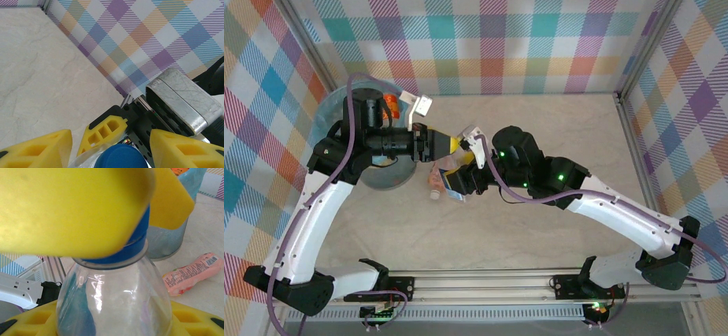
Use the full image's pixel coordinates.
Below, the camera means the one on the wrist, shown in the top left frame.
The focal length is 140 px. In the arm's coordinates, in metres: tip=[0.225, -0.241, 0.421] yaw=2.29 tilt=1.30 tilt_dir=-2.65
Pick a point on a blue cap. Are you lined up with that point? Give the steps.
Blue cap: pixel (122, 157)
Going straight down, the gripper lands at: (76, 154)
Error right in the image ~ 0.006 m
Error up in the image ~ -0.013 m
Image right, in the arm's axes = (cos(yaw), sin(yaw)) = (cos(2.29), sin(2.29)) = (-0.659, 0.752)
Image up, in the arm's axes = (-sin(yaw), cos(yaw)) = (-0.752, -0.659)
Move = error right * image right + error up * image up = 0.006 * (-0.659, 0.752) + (-0.013) * (-0.752, -0.659) = (0.006, 0.013) m
New position = tip + move = (0.225, -0.241) + (0.006, 0.013) = (0.231, -0.228) m
Length of the move = sqrt(0.006**2 + 0.013**2) = 0.014 m
Lined up (within 0.02 m)? 0.014 < 0.02, so yes
